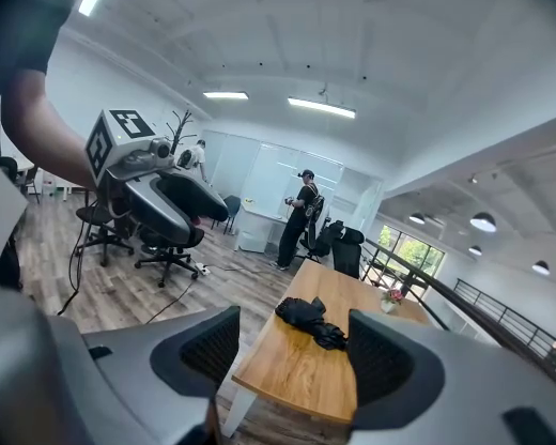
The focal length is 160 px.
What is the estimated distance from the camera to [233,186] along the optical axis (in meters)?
4.34

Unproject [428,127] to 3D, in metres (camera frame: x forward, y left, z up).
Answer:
(1.800, -2.390, 1.611)

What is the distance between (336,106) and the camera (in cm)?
221.9

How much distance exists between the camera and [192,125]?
170.51 inches

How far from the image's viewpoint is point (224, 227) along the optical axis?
152.87 inches

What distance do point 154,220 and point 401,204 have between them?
249.14 inches

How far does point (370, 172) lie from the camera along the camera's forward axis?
10.388 feet

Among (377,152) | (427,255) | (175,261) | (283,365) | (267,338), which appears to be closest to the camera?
(283,365)

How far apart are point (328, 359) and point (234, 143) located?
490.7cm

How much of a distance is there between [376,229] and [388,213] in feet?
2.32

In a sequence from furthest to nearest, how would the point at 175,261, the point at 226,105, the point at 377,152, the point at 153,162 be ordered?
the point at 226,105, the point at 377,152, the point at 175,261, the point at 153,162

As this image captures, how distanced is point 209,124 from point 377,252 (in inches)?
225.95

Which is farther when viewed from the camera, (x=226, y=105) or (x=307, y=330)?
(x=226, y=105)

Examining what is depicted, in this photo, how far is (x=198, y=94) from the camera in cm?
353.8

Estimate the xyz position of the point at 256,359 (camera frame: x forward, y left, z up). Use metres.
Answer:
(0.314, 0.060, -0.331)

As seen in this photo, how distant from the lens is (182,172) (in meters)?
0.21

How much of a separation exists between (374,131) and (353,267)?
311.8 centimetres

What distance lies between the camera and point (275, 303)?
69.17 inches

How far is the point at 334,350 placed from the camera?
0.39 m

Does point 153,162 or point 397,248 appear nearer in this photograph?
point 153,162

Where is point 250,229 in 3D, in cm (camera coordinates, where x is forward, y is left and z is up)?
(302.3, 51.4, -12.8)

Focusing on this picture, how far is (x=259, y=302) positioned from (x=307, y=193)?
166.8 cm

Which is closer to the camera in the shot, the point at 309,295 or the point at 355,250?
the point at 309,295
